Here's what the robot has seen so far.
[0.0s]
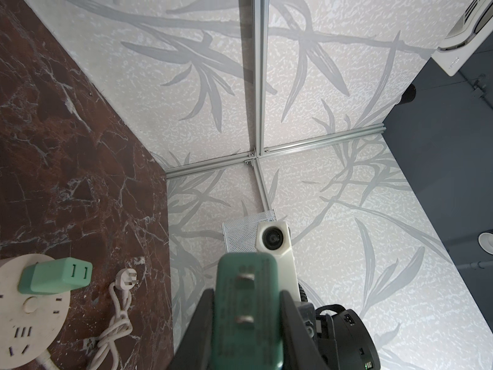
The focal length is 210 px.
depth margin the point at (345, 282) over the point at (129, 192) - 0.163 m
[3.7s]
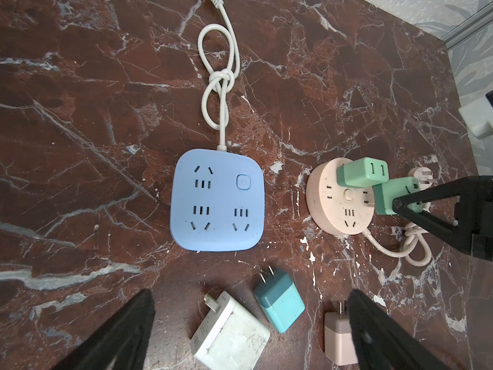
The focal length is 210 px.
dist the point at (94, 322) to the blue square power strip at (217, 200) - 0.147 m
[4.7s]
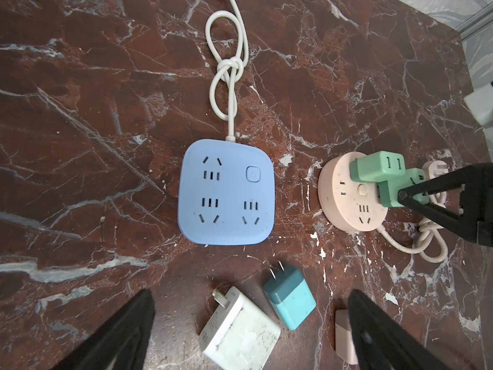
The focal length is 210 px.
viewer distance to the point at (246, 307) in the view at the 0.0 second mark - 0.079 m
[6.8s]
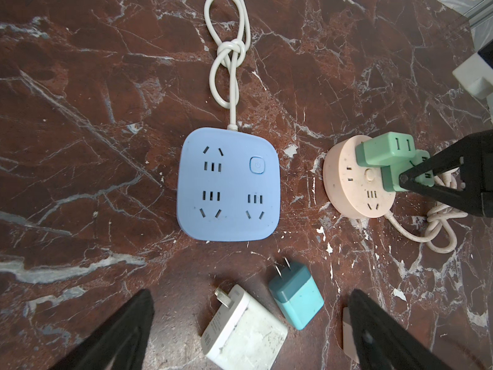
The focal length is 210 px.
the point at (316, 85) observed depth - 0.292 m
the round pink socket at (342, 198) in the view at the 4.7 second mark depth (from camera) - 0.259 m
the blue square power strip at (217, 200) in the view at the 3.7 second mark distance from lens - 0.216 m
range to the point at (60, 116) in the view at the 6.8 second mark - 0.184 m
